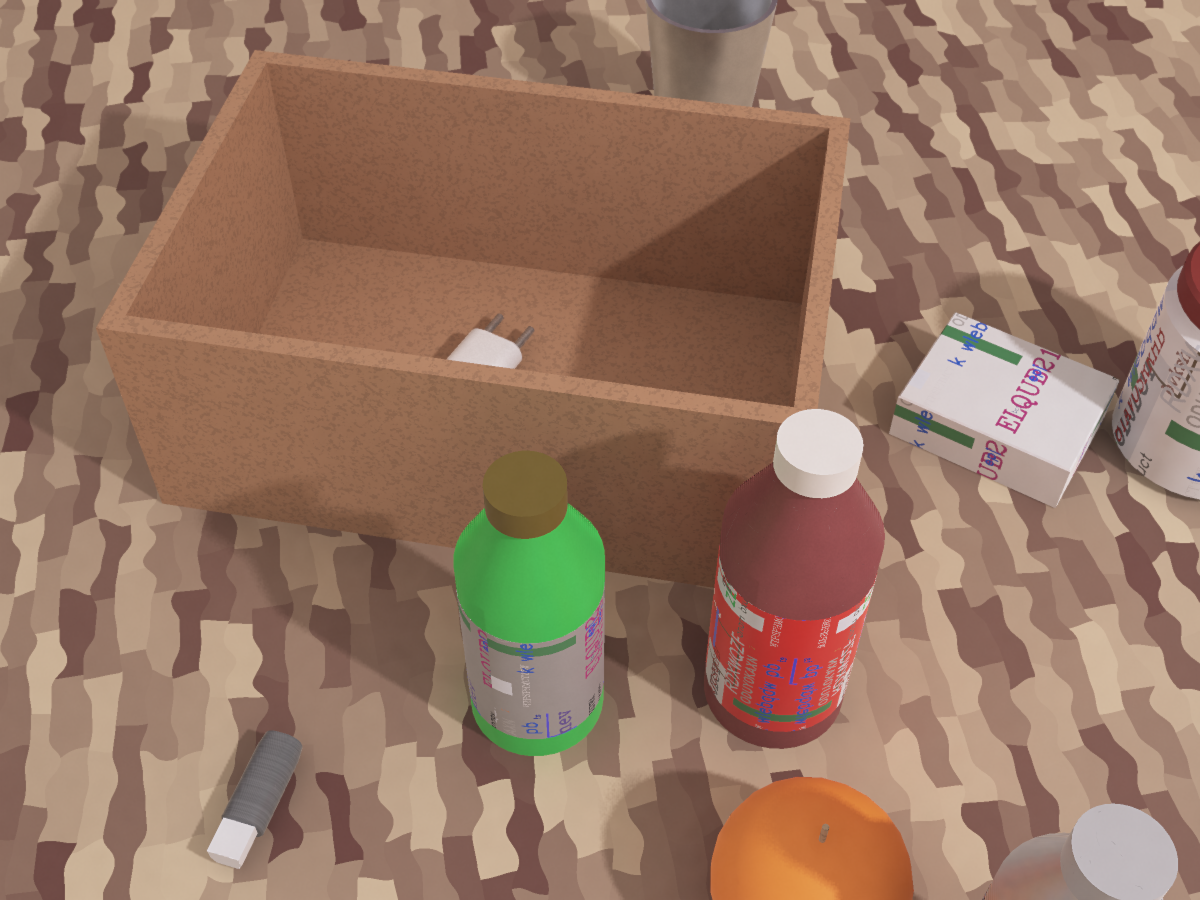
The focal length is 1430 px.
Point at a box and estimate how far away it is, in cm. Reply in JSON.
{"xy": [1003, 408], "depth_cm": 69.0}
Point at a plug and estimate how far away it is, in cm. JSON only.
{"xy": [255, 797], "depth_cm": 57.4}
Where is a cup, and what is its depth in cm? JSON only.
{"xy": [708, 52], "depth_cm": 77.9}
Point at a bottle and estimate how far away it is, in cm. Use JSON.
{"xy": [793, 586], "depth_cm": 51.6}
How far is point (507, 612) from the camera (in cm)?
52.3
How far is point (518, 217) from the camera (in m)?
0.763
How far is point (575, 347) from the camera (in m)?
0.751
